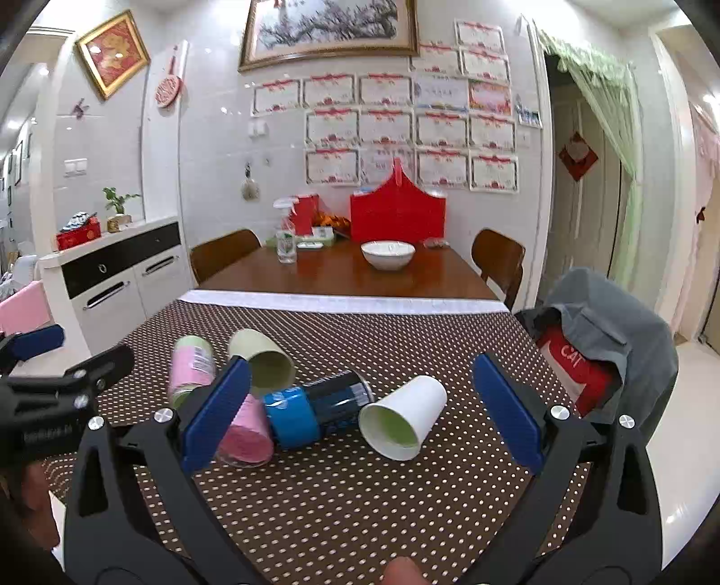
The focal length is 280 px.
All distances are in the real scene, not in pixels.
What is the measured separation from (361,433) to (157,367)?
36.2 cm

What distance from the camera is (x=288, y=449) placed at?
26.4 centimetres

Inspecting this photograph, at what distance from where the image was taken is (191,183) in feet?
4.527

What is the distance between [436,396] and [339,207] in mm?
1210

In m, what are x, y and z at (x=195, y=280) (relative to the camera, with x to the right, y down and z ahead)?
(-1.108, 0.014, 1.614)

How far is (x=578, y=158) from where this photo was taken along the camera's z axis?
154.3 centimetres

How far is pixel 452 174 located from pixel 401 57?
680 millimetres

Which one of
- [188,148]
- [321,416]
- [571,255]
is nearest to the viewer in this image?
[321,416]

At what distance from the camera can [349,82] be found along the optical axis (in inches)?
44.88

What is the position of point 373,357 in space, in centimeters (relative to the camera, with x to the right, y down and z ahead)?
(2.0, 12.7, 43.3)

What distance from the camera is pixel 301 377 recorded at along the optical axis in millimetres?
389

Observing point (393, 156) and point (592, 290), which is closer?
point (592, 290)

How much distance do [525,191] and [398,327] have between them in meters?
1.218

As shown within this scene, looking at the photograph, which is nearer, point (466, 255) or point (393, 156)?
point (393, 156)

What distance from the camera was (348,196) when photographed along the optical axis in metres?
1.349

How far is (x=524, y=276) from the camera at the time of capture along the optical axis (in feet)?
4.627

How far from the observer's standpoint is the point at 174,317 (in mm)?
543

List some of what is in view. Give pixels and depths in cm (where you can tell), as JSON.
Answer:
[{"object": "grey jacket", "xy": [599, 329]}, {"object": "brown dotted tablecloth", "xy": [360, 504], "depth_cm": 20.1}, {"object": "blue band", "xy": [294, 418]}]
